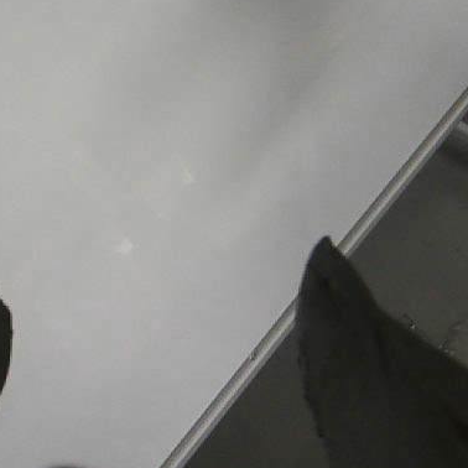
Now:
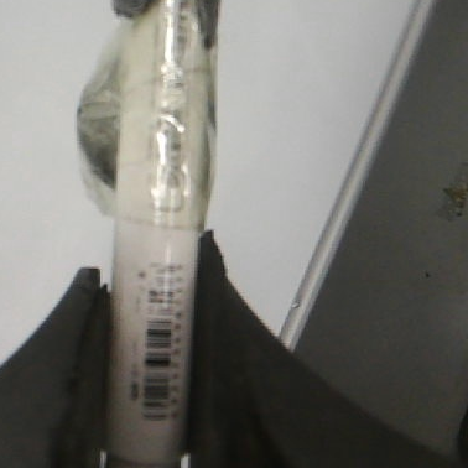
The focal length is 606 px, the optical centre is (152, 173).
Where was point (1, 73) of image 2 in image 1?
[115, 83]
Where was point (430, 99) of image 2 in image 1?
[395, 253]
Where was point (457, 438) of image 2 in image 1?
out of view
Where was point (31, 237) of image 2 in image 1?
[87, 216]
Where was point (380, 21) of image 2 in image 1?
[391, 152]
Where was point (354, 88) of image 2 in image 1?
[357, 197]
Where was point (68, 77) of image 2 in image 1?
[158, 104]
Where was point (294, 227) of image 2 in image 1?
[278, 291]
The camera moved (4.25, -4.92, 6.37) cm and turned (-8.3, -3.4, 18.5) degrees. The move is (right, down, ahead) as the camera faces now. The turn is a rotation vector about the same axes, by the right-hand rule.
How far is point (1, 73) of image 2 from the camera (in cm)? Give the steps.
In image 1: (115, 83)
Lens distortion: small
With the camera's turn undone = (115, 83) rotated by (8.3, 3.4, -18.5) degrees = (108, 4)
Shift in x = 108 - 1 = 107 px
Pixels from centre = 108 - 152 = -44 px
Depth = (focal length · move right - pixels from centre · move ahead) / shift = (606 · 4.25 - (-44) · 6.37) / 107 = (2575.5 - (-280.28)) / 107 = 2855.78 / 107 = 26.7 cm
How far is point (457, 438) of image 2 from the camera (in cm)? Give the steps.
In image 1: out of view, so can't triangulate
Depth by eye ≈ 93.0 cm
